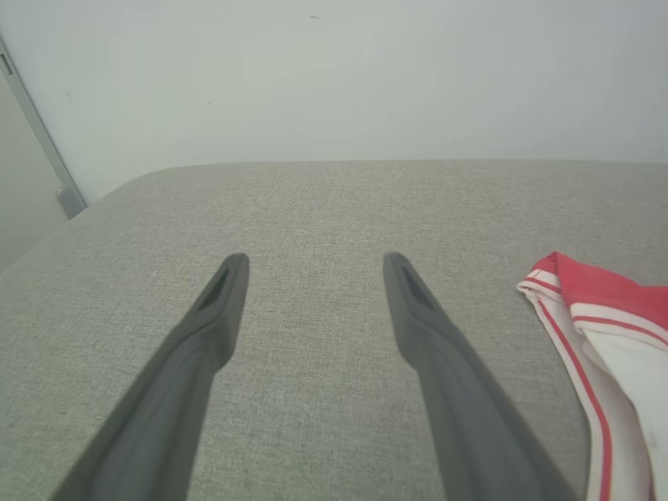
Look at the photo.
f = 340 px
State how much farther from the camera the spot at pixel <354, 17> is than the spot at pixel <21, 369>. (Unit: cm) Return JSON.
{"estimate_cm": 29.0}
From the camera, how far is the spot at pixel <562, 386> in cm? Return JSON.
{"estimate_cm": 18.0}
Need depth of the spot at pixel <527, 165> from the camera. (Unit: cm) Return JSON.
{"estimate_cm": 39.6}
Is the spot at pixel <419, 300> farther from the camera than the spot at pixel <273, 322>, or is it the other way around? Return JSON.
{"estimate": "spot at pixel <273, 322>"}
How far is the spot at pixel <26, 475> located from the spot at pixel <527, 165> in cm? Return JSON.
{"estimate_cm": 49.9}
